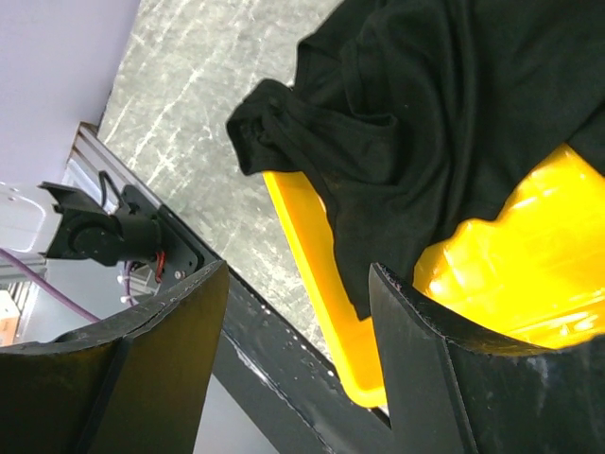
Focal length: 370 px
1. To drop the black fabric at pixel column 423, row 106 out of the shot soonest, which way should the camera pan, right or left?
left
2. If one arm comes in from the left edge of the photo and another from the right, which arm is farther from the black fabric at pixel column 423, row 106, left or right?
left
